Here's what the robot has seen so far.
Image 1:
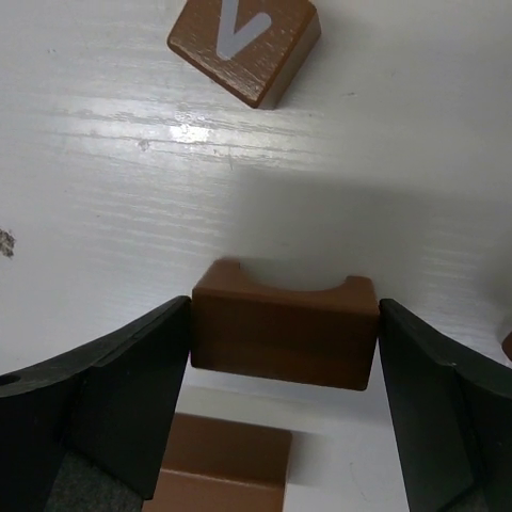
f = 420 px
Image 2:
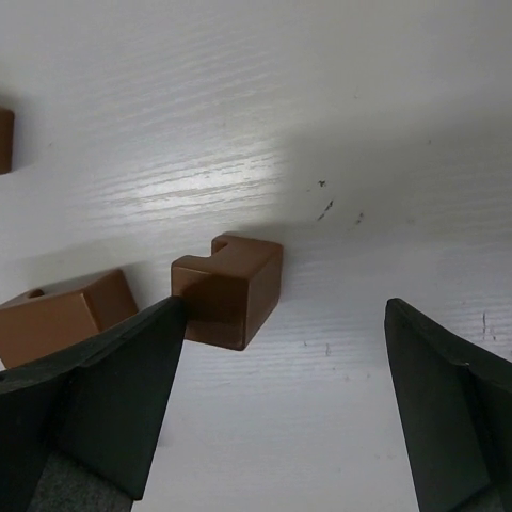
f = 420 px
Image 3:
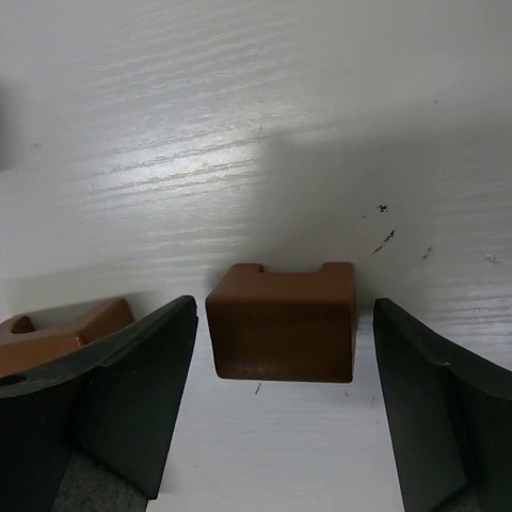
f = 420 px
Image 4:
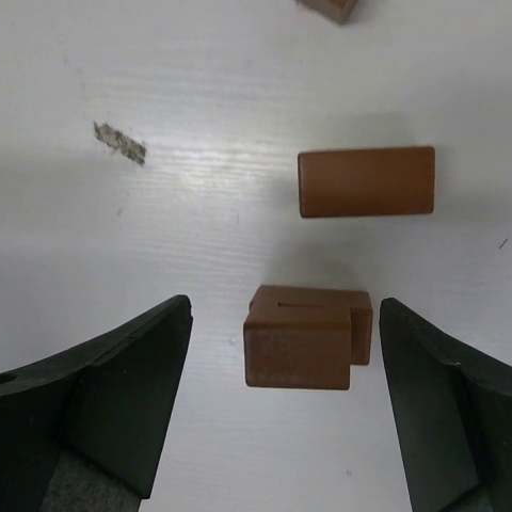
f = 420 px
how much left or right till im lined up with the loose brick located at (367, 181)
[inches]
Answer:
right: 1.4
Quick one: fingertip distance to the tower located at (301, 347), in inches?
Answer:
1.2
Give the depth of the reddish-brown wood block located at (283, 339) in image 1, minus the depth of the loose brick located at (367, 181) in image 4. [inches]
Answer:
-1.9
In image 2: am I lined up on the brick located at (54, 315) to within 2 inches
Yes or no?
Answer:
no
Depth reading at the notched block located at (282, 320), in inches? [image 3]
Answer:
4.8
